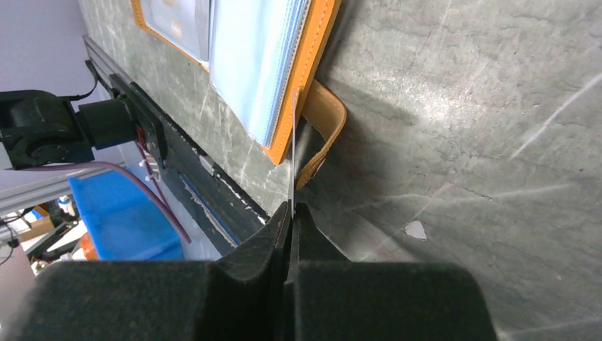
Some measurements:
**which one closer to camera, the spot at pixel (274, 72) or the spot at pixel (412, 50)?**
I'd say the spot at pixel (412, 50).

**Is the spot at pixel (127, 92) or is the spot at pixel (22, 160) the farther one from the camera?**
The spot at pixel (127, 92), I'd say.

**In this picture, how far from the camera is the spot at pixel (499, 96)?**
Estimated at 8.8 cm.

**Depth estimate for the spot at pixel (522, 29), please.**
It's about 7.9 cm away.

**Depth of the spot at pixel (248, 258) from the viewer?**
Its depth is about 7.9 cm.

